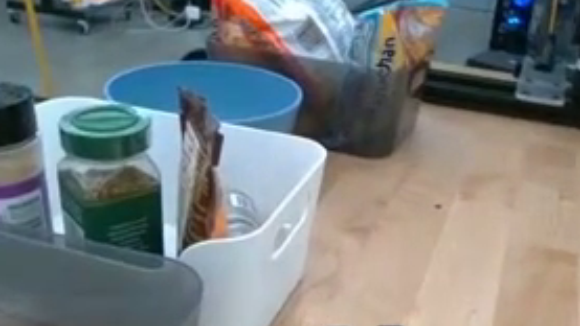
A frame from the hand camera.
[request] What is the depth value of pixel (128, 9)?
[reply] 471.0 centimetres
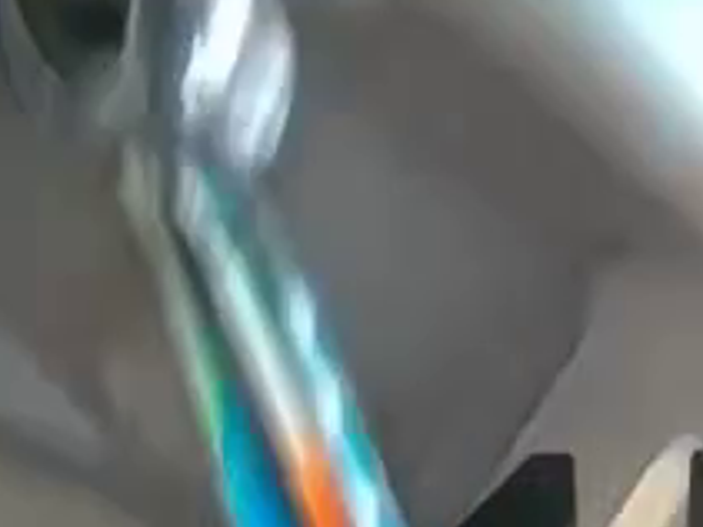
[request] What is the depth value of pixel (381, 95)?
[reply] 27.2 centimetres
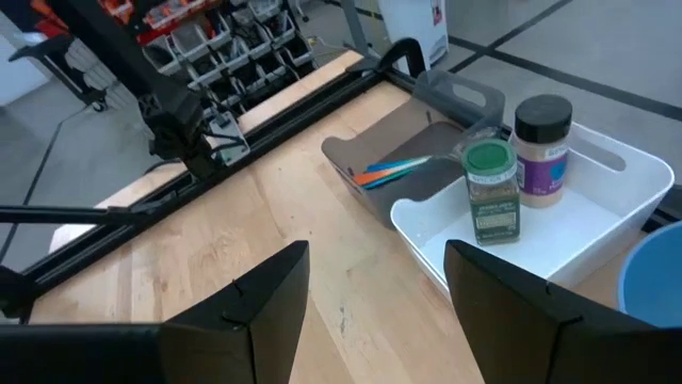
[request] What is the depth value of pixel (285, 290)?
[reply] 7.8 centimetres
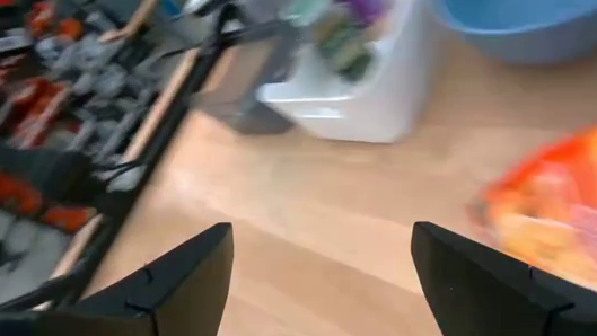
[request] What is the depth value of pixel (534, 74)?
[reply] 28.8 centimetres
